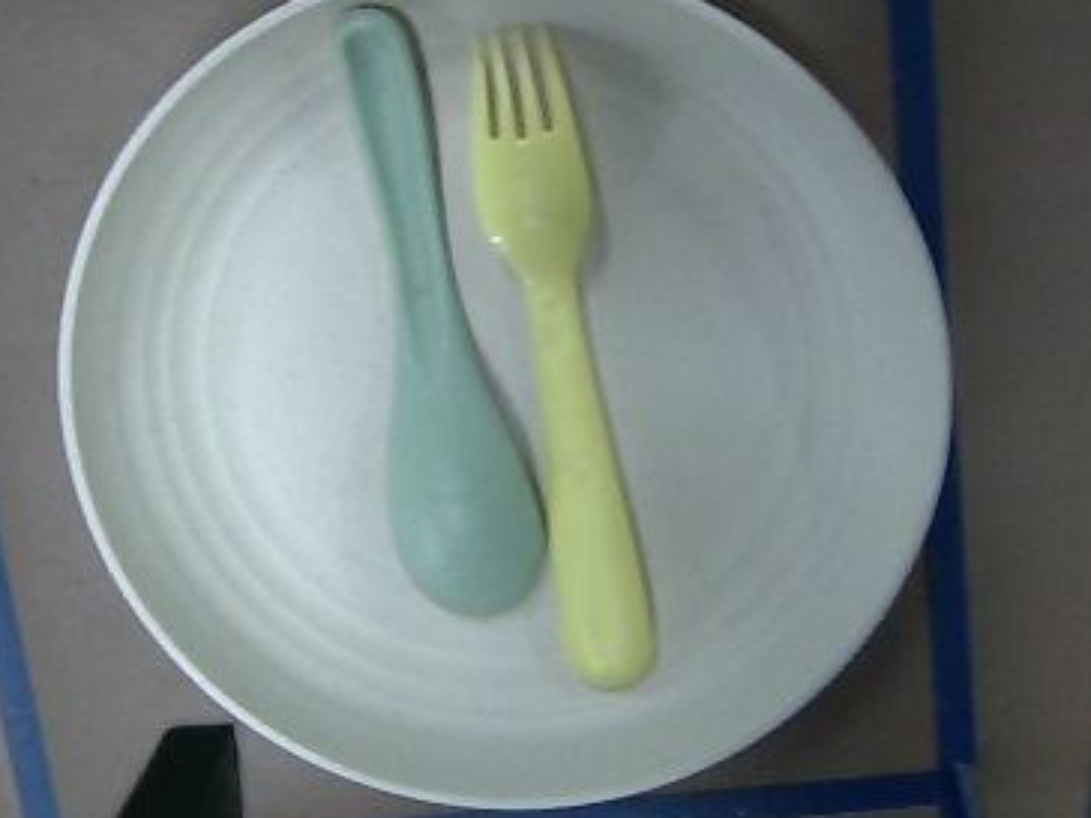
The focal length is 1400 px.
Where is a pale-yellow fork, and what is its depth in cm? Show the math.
Location: (558, 394)
Opposite edges: (512, 31), (604, 687)
Size in pixels = √((604 − 512)² + (687 − 31)²) = 662 px
Physical size ≈ 16.0 cm
Distance from the camera = focal length × physical size / size in pixels = 1400 × 16.0 / 662 = 33.8 cm
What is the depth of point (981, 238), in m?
0.332
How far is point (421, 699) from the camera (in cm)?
36.5
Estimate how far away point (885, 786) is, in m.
0.367
